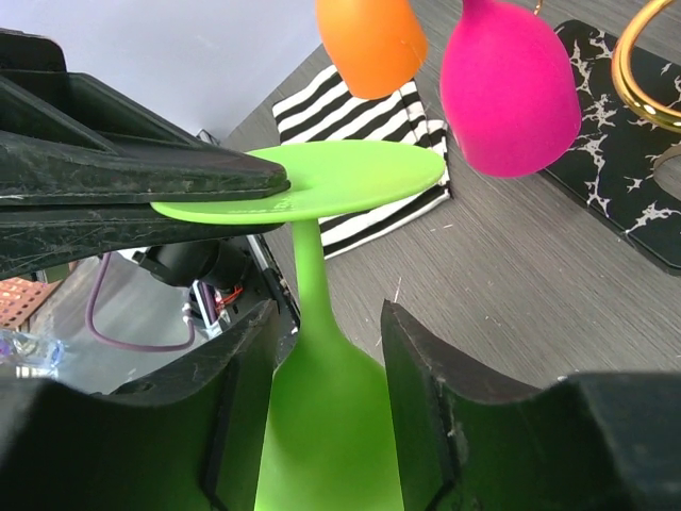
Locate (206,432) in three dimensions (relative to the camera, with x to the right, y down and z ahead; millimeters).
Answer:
(-20, 27, 65)

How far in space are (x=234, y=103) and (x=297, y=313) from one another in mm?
426

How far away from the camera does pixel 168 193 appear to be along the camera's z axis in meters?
0.093

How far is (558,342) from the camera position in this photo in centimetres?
36.0

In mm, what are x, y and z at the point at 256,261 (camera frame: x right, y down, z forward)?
(-106, 1, 570)

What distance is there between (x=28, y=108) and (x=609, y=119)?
0.438 metres

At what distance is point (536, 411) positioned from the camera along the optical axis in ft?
0.133

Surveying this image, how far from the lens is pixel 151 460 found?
0.053 m

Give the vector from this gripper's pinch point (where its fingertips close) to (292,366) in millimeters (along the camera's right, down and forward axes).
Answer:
(-11, 14, -22)

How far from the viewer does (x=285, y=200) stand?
0.096 m

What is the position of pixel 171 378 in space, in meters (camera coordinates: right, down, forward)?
(-0.030, 0.022, 0.078)

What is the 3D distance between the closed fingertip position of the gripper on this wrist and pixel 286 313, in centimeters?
37.8

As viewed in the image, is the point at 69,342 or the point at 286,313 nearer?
the point at 286,313

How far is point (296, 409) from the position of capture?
0.406ft

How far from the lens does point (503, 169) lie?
0.287 m

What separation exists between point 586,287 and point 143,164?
0.380 m

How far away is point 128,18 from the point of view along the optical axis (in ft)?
1.907

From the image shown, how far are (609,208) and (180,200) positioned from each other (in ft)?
1.242

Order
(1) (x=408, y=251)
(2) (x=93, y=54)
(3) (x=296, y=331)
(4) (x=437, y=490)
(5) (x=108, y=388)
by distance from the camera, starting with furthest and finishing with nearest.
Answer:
(5) (x=108, y=388) → (2) (x=93, y=54) → (3) (x=296, y=331) → (1) (x=408, y=251) → (4) (x=437, y=490)

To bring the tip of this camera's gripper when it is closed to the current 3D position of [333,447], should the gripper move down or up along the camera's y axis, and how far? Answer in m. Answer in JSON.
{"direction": "down", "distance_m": 0.037}

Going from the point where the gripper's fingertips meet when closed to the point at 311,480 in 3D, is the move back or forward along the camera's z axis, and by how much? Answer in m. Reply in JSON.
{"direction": "back", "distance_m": 0.026}

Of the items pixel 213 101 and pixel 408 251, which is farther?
pixel 213 101

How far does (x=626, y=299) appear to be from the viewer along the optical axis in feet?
1.131

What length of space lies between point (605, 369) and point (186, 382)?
36.6 cm

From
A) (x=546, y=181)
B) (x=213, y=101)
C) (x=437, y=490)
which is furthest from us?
(x=213, y=101)

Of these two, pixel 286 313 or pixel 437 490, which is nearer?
pixel 437 490

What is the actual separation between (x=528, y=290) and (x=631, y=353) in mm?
93
